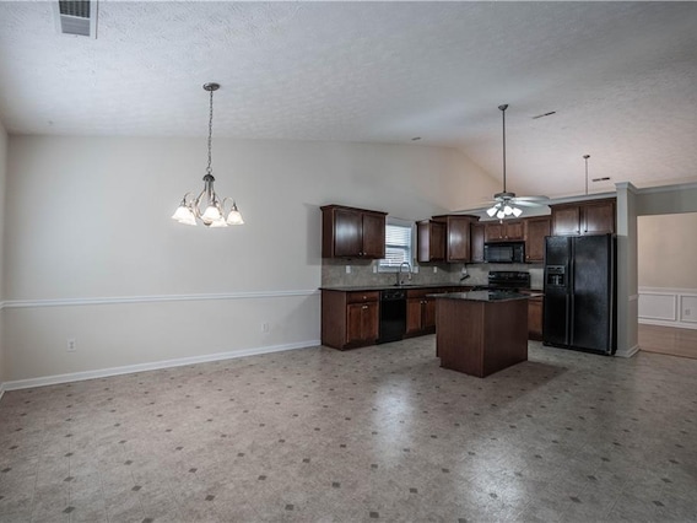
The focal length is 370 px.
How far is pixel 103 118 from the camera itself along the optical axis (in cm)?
354

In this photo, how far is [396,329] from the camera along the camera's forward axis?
6.15 metres

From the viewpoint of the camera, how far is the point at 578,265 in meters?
5.69

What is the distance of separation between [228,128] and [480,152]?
17.7 ft

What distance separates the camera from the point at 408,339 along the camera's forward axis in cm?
632

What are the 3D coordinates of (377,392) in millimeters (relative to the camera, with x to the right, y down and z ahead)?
(284, 1314, 3762)

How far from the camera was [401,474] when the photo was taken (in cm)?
231

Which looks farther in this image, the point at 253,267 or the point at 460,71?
the point at 253,267

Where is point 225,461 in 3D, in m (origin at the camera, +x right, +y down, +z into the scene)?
(-0.82, 1.31, 2.42)

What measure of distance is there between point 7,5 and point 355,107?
10.3ft

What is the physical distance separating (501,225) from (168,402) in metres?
6.23

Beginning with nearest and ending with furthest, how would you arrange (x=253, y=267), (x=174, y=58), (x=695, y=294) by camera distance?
1. (x=174, y=58)
2. (x=253, y=267)
3. (x=695, y=294)

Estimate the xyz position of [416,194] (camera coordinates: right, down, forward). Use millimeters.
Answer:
(1291, -1279, 7203)

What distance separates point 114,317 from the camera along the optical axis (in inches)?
163

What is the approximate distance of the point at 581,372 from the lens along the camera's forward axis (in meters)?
4.61

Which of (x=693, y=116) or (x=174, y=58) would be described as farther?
(x=693, y=116)

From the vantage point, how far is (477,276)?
25.2 feet

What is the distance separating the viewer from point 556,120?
5713 millimetres

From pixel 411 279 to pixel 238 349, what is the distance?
11.8ft

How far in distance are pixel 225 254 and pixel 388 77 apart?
290 cm

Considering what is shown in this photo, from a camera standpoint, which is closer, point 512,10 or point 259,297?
point 512,10

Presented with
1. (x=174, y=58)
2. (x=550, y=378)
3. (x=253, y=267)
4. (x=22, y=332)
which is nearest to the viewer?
(x=174, y=58)

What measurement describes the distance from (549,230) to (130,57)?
21.1 feet
